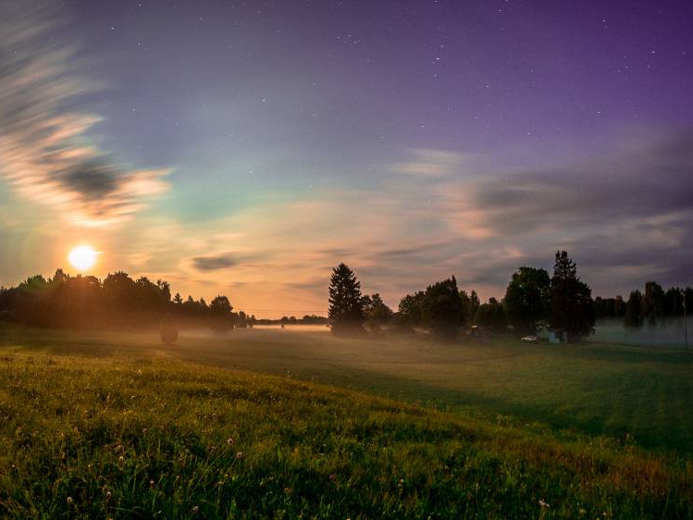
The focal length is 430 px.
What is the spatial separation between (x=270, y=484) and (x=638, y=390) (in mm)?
44395

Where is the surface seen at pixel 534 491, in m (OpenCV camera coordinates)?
(2.60, 3.23, 6.08)

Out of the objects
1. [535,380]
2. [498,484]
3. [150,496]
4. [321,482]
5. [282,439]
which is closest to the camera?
[150,496]

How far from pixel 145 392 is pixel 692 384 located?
49.3 m

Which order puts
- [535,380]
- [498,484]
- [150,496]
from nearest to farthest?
[150,496] < [498,484] < [535,380]

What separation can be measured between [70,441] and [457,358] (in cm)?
7522

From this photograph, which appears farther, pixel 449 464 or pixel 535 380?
pixel 535 380

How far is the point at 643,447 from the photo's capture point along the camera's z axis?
2113cm

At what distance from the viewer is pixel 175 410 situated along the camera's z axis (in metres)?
8.68

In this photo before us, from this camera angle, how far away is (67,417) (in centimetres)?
702

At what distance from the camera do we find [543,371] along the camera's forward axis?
5311 centimetres

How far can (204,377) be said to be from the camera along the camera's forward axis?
1566 centimetres

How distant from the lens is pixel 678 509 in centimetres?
623

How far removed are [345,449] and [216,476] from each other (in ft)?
9.61

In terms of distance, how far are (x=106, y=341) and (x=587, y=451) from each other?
212 ft

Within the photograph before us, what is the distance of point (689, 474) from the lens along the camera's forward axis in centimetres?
933

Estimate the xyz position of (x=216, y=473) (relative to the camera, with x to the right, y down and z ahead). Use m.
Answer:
(-1.44, 2.38, 4.75)

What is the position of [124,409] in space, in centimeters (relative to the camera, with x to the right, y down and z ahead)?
(-439, 296, 837)

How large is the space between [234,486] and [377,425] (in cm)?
597

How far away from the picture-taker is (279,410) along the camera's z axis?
1040 cm

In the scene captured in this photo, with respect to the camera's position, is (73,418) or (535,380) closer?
(73,418)

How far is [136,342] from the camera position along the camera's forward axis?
64348 mm

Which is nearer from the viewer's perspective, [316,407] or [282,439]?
[282,439]
